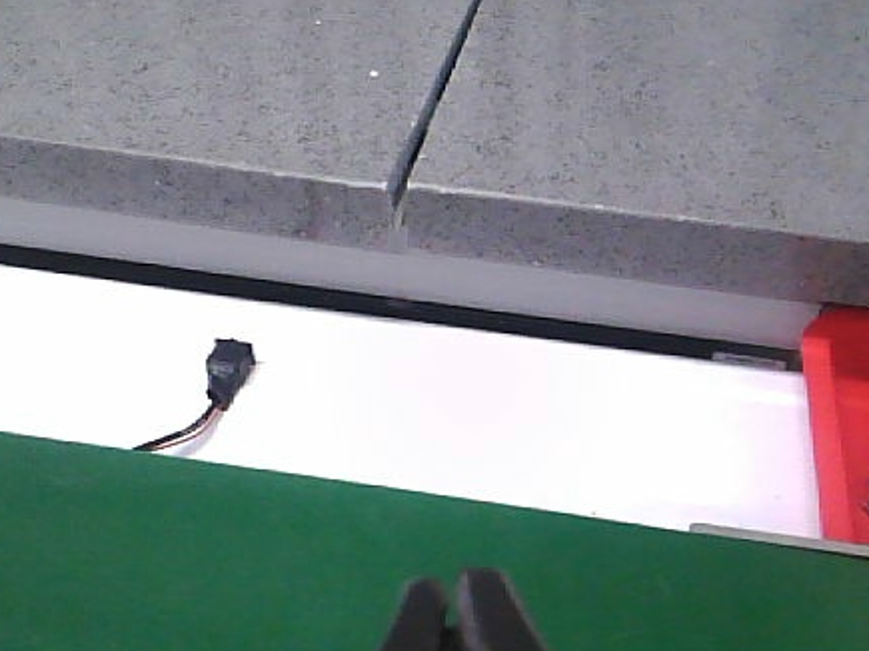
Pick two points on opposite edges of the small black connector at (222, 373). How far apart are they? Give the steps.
Actual span ~ 3.3 cm
Edges: (210, 395), (242, 342)
Span in pixels = sqrt((242 - 210)**2 + (395 - 342)**2) = 62 px
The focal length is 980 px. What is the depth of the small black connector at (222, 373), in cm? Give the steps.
Depth = focal length * actual span / span in pixels = 980 * 3.3 / 62 = 52.2 cm
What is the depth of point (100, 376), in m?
0.523
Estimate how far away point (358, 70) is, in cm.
56.6
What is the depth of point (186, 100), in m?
0.537
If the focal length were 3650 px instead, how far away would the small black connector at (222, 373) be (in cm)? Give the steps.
Depth = focal length * actual span / span in pixels = 3650 * 3.3 / 62 = 194.3 cm
